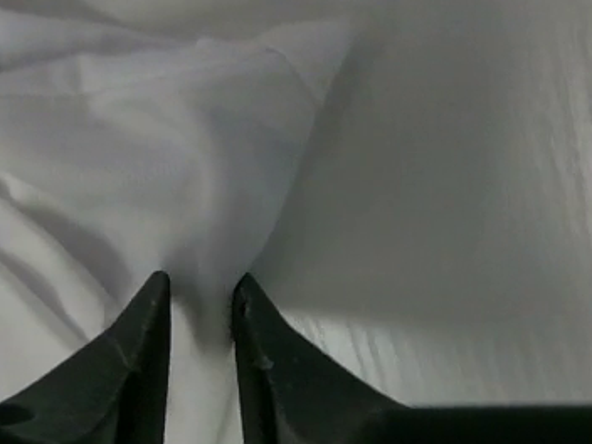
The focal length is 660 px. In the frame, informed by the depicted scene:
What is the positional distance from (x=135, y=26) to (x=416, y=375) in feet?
0.334

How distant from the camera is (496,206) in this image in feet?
0.450

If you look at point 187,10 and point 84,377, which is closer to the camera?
point 84,377

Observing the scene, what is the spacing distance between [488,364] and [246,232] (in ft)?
0.198

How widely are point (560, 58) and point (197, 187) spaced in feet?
0.238

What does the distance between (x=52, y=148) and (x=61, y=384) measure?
7.4 cm

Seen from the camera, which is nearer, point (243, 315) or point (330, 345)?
point (243, 315)

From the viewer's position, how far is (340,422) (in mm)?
72

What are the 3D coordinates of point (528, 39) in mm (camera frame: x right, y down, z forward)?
(42, -33, 124)

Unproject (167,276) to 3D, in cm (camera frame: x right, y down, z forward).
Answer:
(-2.8, 1.2, 14.0)

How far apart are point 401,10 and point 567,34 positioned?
0.029 m

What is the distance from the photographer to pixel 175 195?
138 millimetres

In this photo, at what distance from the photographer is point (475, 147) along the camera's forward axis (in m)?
0.134

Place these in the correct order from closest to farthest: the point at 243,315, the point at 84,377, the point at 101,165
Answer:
the point at 84,377
the point at 243,315
the point at 101,165

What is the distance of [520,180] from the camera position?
13.4 cm

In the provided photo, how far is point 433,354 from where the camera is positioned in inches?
6.03

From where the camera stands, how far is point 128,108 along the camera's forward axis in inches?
5.34

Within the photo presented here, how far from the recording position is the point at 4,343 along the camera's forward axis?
0.552ft

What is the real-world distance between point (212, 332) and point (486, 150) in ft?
0.230

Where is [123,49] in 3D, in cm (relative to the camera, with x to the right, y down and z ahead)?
(-3.6, -3.6, 13.5)

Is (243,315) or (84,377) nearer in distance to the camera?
(84,377)

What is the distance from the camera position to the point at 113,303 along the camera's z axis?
6.01 inches

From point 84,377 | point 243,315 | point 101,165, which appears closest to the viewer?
point 84,377
